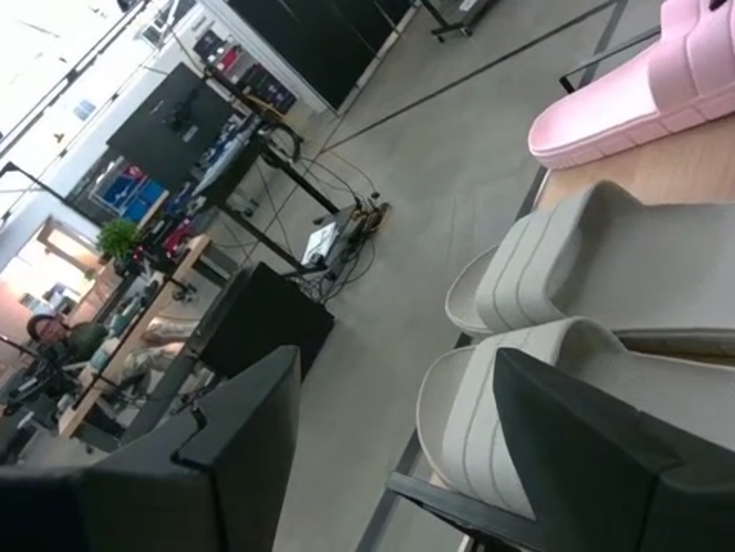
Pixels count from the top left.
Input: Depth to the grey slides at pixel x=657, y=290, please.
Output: Estimated at 0.27 meters.
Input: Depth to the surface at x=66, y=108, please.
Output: Estimated at 4.16 meters.
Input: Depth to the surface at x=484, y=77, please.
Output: Estimated at 3.44 meters.
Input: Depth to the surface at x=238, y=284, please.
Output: Estimated at 2.57 meters.
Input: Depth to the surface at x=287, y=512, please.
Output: Estimated at 2.15 meters.
